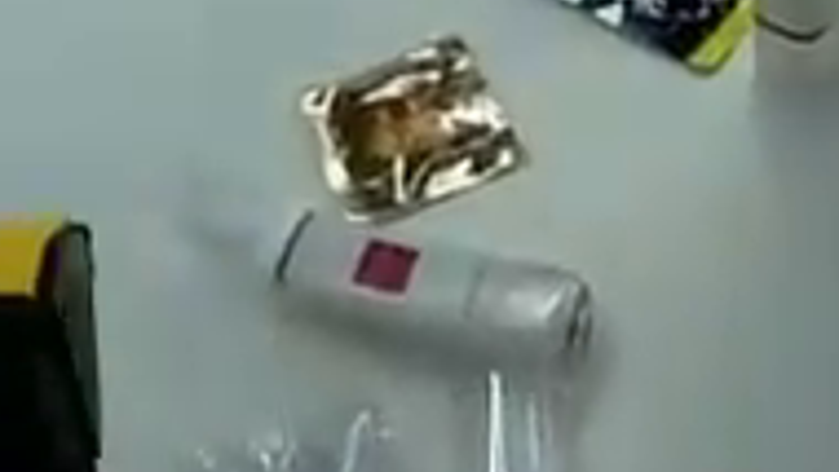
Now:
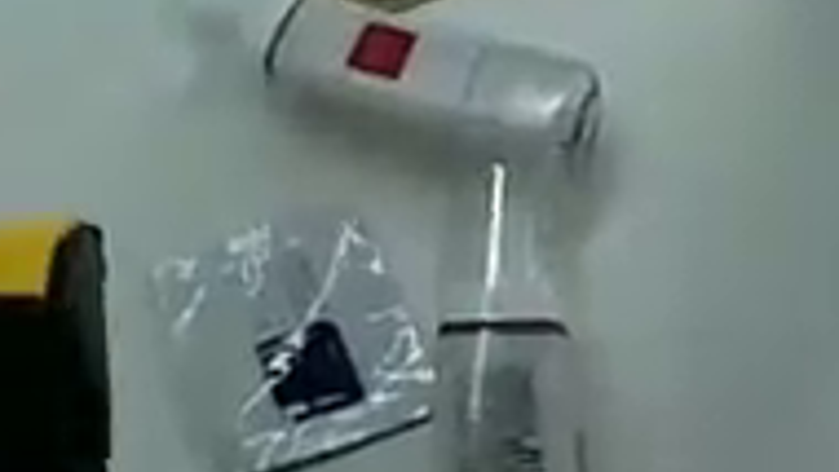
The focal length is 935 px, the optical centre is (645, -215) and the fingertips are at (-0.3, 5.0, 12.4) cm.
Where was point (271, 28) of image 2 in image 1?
[280, 245]
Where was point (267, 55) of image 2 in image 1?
[277, 268]
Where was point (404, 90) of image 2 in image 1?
[408, 303]
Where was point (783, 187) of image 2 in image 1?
[767, 369]
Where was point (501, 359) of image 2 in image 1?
out of view
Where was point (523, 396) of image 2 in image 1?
out of view
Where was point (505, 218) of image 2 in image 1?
[507, 417]
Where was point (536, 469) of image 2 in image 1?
out of view
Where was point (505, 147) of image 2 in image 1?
[504, 353]
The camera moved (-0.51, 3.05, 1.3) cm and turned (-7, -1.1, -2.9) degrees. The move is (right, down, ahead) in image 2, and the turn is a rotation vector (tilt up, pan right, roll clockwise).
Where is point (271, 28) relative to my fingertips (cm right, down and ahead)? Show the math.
Same point in image 1: (280, 245)
Lens distortion: too large to triangulate
Estimated depth ≈ 22.5 cm
Right of the camera ≈ -9.8 cm
Down from the camera ≈ 6.4 cm
From the fingertips = (right, down, depth) − fingertips = (-9.8, 6.4, 22.5) − (-0.3, 5.0, 12.4) = (-9.5, 1.4, 10.1) cm
Is that point where the fingertips would close? no
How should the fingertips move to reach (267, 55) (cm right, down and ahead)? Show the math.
Same point in image 1: (277, 268)
Lens distortion: too large to triangulate
Estimated depth ≈ 22.0 cm
Right of the camera ≈ -9.8 cm
Down from the camera ≈ 7.0 cm
From the fingertips = (right, down, depth) − fingertips = (-9.8, 7.0, 22.0) − (-0.3, 5.0, 12.4) = (-9.5, 2.0, 9.6) cm
Is that point where the fingertips would close? no
